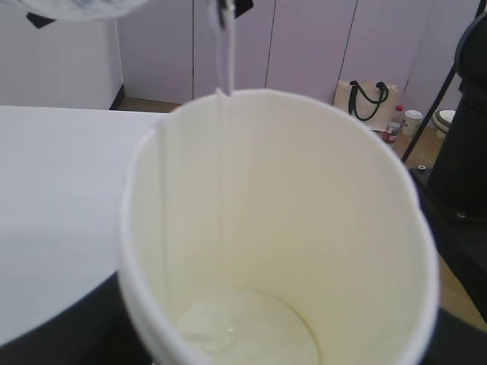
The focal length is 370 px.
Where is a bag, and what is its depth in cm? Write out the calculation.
Position in the image: (370, 102)
Endpoints: (335, 97), (394, 109)
Apparent size = √((394 − 335)² + (109 − 97)²) = 60 px
True size ≈ 36.0 cm
Distance from the camera = focal length × true size ÷ apparent size = 370 × 36.0 ÷ 60 = 222.0 cm
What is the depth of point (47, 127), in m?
0.436
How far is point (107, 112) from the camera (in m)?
0.483
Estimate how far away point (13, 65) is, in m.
0.945
